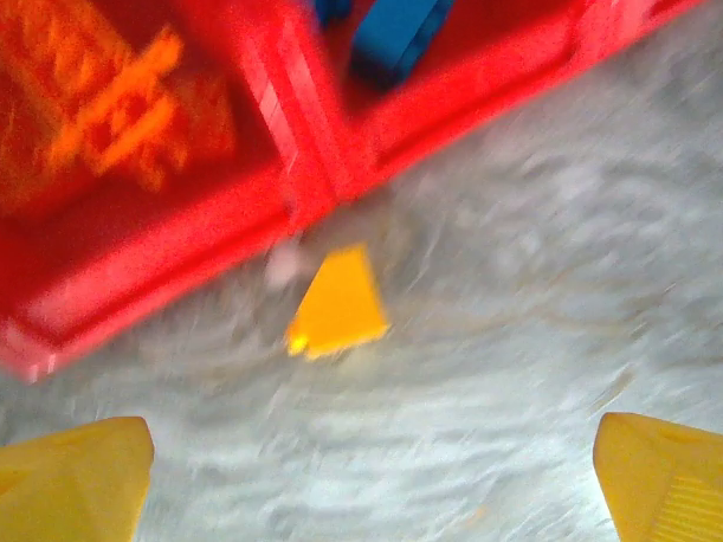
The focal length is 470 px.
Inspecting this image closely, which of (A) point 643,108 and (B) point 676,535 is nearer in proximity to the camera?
(B) point 676,535

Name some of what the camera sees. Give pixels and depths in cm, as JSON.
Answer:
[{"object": "loose yellow brick", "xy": [336, 303], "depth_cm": 16.1}]

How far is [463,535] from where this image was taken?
18.7cm

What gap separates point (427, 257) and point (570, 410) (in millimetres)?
89

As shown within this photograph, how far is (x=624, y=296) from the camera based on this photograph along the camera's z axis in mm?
203

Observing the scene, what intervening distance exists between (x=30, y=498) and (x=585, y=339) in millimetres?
197

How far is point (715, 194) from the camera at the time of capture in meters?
0.212

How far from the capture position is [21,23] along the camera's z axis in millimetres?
153

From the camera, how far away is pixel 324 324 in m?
0.160

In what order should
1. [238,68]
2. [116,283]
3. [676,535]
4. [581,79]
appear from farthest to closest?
[581,79]
[116,283]
[238,68]
[676,535]

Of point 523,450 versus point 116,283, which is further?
point 523,450

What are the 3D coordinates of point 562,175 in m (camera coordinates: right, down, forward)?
(0.090, -0.043, 0.207)

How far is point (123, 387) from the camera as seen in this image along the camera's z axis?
0.596 feet

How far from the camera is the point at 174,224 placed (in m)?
0.146

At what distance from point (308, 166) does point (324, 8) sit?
7.6cm

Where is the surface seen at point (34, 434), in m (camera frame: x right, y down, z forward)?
(-0.125, 0.063, 0.177)

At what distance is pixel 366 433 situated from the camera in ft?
0.616
